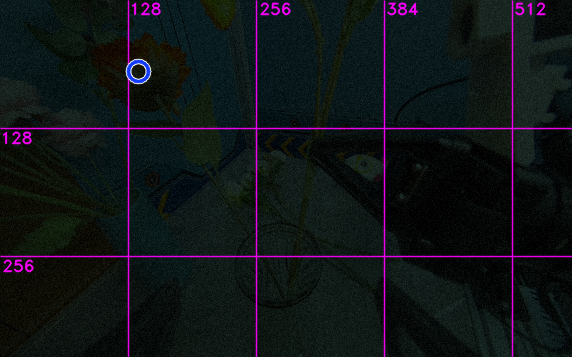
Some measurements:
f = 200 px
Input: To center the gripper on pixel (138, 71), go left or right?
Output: left
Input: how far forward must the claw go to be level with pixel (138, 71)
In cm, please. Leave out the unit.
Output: 16.0
